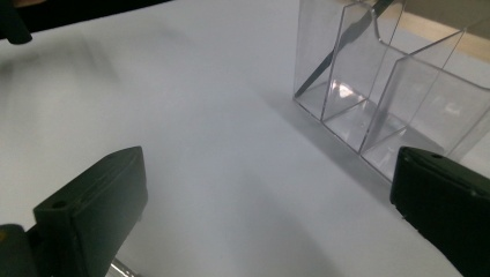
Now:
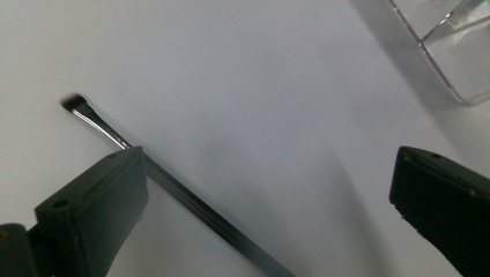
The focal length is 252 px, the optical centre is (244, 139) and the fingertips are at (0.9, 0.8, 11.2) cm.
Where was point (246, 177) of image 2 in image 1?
out of view
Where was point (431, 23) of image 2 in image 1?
[359, 140]
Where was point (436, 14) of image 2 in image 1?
[359, 134]
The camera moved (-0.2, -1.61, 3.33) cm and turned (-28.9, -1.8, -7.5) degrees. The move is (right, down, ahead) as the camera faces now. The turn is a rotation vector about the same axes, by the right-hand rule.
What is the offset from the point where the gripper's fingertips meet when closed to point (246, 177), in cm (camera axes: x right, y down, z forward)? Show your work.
Same point in image 1: out of view, so can't triangulate
Depth by eye ≈ 12.9 cm
Right of the camera = (x - centre x) · depth / focal length = (246 - 244) · 12.9 / 252 = 0.1 cm
Down from the camera = (y - centre y) · depth / focal length = (177 - 139) · 12.9 / 252 = 1.9 cm
From the fingertips = (right, down, depth) - fingertips = (0.1, 1.9, 12.9) - (0.9, 0.8, 11.2) = (-0.8, 1.1, 1.7) cm
Between the fingers? maybe
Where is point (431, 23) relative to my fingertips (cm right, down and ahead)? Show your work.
Same point in image 1: (359, 140)
Lens distortion: small
Corrected for the turn = (359, 140) rotated by (28.9, 1.8, 7.5) degrees = (392, 20)
Shift in x = 392 - 431 = -39 px
Pixels from centre = 392 - 244 = 148 px
Depth = (focal length · move right - pixels from centre · move ahead) / shift = (252 · (-0.2) - 148 · 3.33) / (-39) = (-50.4 - 492.84) / (-39) = -543.24 / (-39) = 13.9 cm
Right of the camera ≈ 10.5 cm
Down from the camera ≈ -6.5 cm
From the fingertips = (right, down, depth) - fingertips = (10.5, -6.5, 13.9) - (0.9, 0.8, 11.2) = (9.6, -7.3, 2.7) cm
Between the fingers? no
